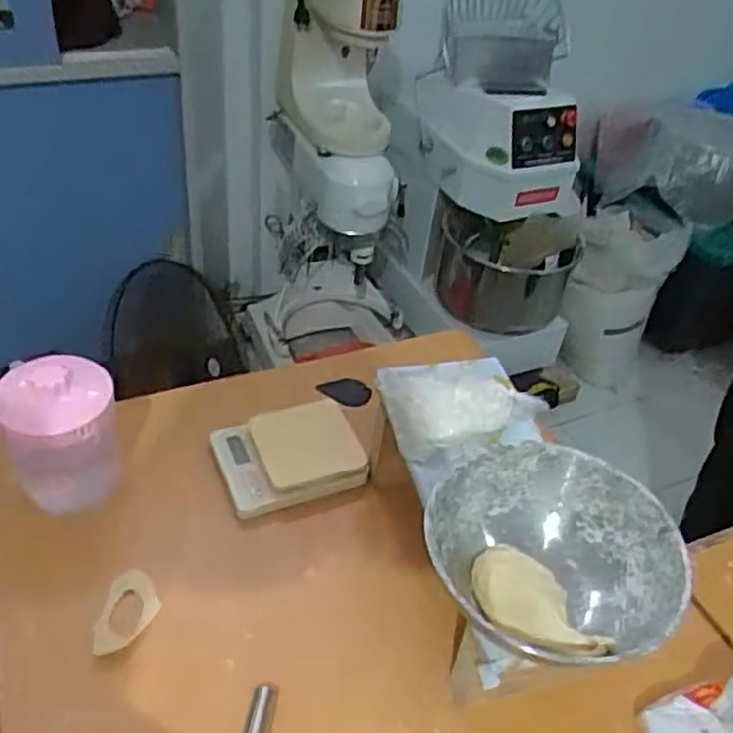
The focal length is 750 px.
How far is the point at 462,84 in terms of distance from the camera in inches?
72.16

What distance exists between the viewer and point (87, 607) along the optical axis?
782 mm

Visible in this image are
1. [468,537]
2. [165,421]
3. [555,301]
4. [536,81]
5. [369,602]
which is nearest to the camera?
[468,537]

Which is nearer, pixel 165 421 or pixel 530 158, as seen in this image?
pixel 165 421

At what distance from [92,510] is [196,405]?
19.6 centimetres

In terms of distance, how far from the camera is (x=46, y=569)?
0.817 metres

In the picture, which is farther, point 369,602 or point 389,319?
point 389,319

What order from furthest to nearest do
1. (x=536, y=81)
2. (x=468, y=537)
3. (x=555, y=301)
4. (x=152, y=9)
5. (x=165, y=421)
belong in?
(x=555, y=301) → (x=536, y=81) → (x=152, y=9) → (x=165, y=421) → (x=468, y=537)

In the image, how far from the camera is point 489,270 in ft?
6.592

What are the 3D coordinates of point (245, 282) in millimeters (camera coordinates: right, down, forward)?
(-332, -229, 2059)

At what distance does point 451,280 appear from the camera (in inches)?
80.35

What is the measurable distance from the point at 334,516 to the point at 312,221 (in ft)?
3.387

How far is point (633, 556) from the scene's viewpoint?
69.5cm

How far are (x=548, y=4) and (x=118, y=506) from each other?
162.9 centimetres

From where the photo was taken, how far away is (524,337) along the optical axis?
205.1 cm

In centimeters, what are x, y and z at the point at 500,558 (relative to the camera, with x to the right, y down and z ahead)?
(12.3, 17.6, 69.1)

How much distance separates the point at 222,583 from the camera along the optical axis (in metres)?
0.826

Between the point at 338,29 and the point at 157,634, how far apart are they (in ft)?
3.891

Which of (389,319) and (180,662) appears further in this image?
(389,319)

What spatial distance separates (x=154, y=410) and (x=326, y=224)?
2.992ft

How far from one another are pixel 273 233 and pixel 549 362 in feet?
2.940

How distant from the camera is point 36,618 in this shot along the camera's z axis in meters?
0.776

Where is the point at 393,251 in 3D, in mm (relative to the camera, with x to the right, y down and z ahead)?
(74, -313, 2041)
